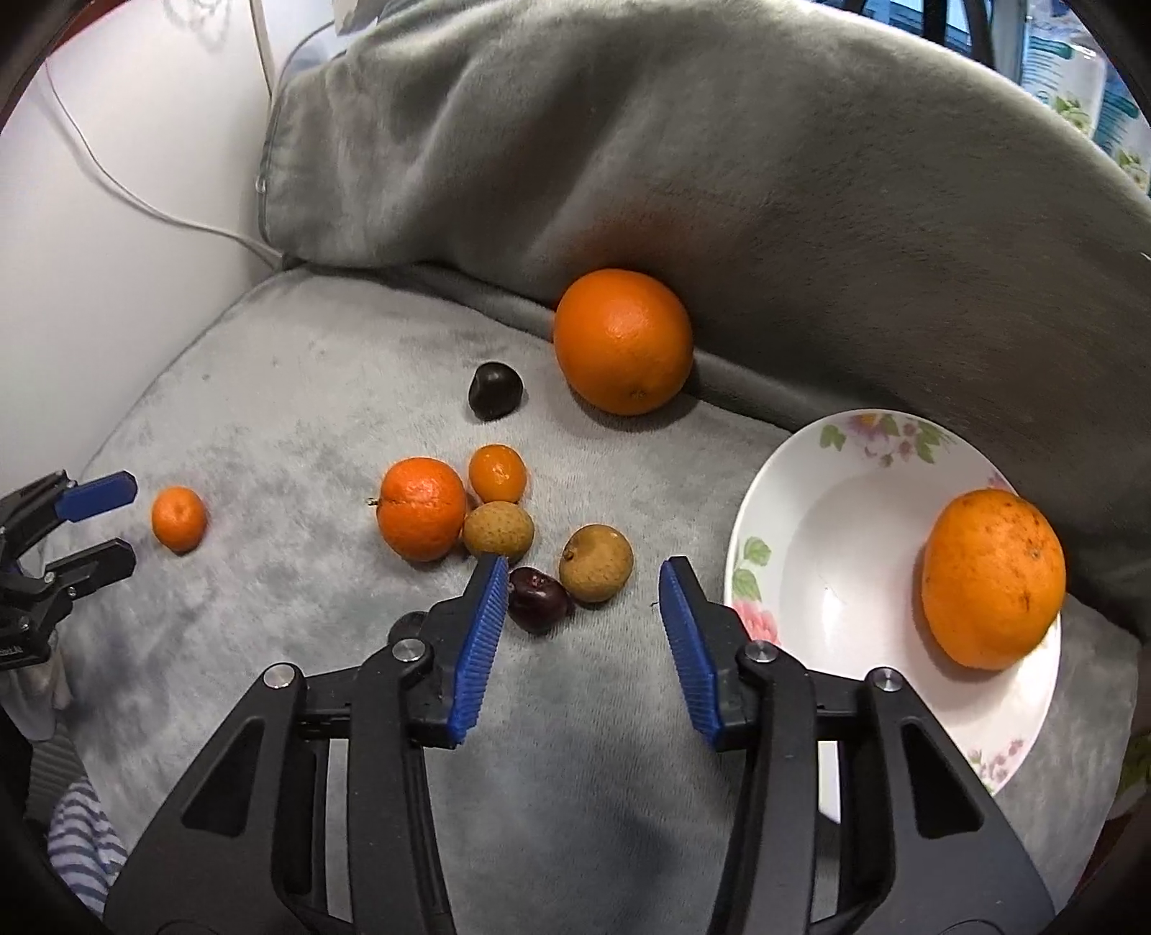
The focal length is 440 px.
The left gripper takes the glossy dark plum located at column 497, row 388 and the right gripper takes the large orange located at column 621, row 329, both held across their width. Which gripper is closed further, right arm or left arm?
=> left arm
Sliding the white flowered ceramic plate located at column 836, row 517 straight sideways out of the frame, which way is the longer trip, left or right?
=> left
